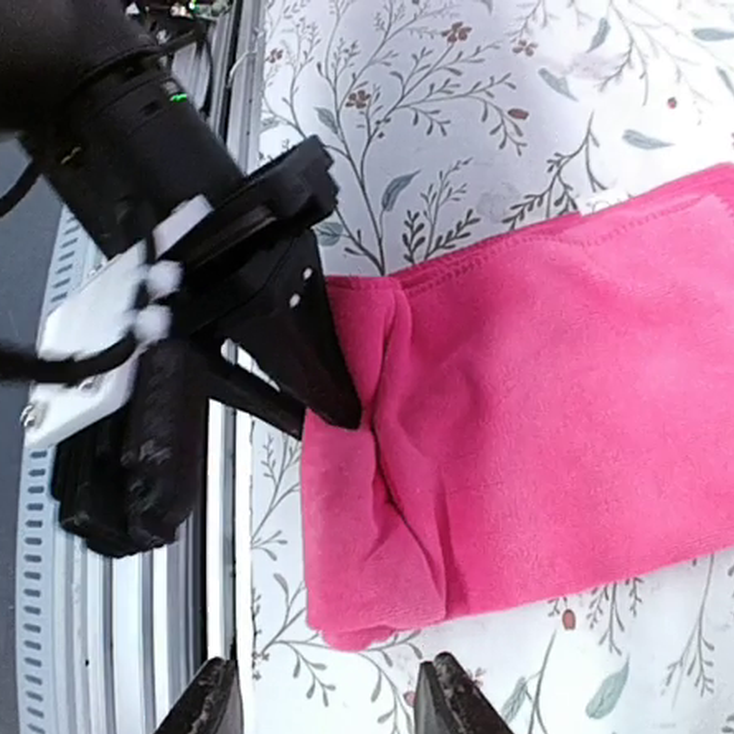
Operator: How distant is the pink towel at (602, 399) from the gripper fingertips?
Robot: 15.7 cm
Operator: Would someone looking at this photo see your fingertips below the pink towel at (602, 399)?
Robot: yes
